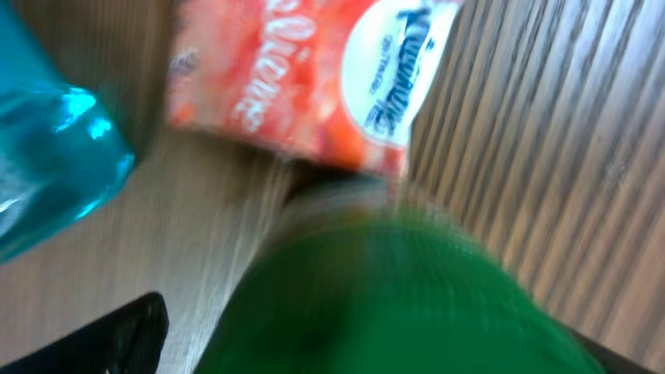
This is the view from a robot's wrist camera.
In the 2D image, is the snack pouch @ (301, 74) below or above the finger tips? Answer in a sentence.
In the 2D image, the snack pouch @ (301, 74) is above the finger tips.

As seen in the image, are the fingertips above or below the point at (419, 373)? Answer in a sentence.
The fingertips appear above the point at (419, 373) in the image.

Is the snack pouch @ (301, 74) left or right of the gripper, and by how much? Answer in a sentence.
Lining my fingers up with the snack pouch @ (301, 74) takes a sideways move of 0.007 metres to the left.

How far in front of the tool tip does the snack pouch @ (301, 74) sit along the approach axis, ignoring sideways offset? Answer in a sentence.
The along-axis distance from the fingertips to the snack pouch @ (301, 74) works out to 0.022 metres.

